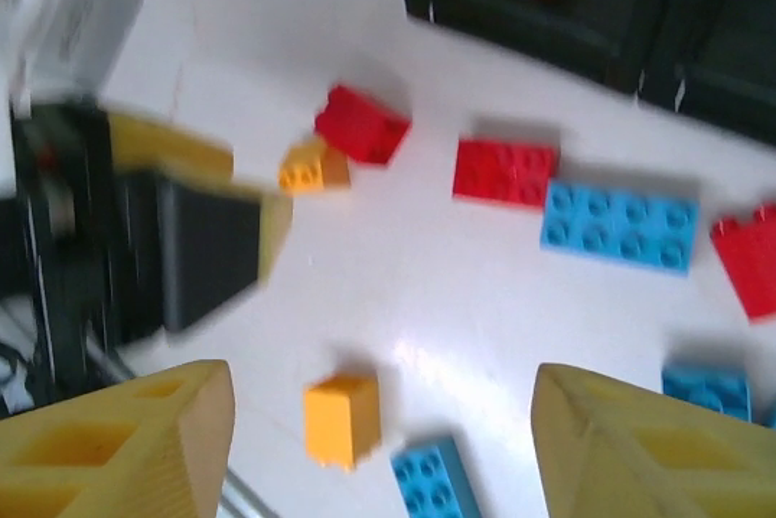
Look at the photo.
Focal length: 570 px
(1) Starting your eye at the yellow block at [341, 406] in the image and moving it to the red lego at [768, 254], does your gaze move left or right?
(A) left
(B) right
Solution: (B) right
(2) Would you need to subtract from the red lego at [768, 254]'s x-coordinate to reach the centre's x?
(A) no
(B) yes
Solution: (B) yes
